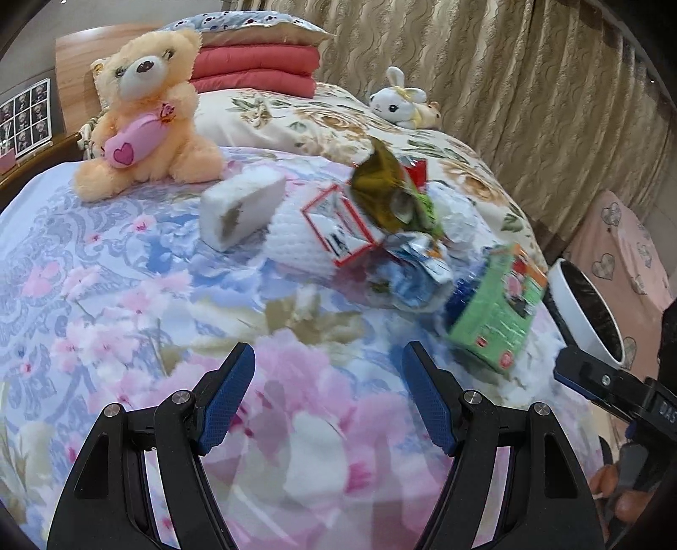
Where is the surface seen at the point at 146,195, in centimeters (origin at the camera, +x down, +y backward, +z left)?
(-9.5, -23.8, 20.6)

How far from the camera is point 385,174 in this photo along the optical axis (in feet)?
0.51

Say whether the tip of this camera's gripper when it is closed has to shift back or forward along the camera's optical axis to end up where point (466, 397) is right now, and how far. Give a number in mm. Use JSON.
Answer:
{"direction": "back", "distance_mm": 60}

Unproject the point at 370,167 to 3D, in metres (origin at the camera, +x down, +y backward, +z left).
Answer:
(-0.074, -0.162, -0.030)

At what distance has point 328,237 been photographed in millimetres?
168

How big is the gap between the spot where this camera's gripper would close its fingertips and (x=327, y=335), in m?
0.04

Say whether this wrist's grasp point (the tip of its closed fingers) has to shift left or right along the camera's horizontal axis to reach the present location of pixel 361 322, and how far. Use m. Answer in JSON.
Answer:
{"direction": "right", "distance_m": 0.025}

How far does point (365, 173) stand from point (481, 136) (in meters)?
1.57

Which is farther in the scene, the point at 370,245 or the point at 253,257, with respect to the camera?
the point at 253,257

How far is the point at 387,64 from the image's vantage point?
1089 mm

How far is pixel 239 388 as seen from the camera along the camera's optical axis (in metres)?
0.10

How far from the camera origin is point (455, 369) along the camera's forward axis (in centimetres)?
16.3

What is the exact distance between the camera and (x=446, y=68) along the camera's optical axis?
1.00m

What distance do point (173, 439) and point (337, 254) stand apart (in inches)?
5.51

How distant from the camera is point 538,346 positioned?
0.635ft

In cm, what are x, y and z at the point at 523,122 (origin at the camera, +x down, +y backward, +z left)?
(-94.9, -103.0, -120.5)

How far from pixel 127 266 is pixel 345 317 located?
0.18 m

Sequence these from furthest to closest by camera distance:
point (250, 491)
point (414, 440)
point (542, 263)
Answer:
point (542, 263)
point (414, 440)
point (250, 491)

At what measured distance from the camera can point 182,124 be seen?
0.744ft

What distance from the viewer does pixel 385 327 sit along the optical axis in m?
0.18

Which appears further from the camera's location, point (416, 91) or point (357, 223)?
point (416, 91)

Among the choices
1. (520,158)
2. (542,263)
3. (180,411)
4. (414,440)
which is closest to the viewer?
(180,411)

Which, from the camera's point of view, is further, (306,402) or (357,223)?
(357,223)

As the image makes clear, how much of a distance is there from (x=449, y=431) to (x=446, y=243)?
20.9 cm

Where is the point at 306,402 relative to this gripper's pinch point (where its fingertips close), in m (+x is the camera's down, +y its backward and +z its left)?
(0.034, -0.001, 0.010)

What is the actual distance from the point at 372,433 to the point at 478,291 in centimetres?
12.4

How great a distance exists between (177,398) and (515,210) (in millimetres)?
647
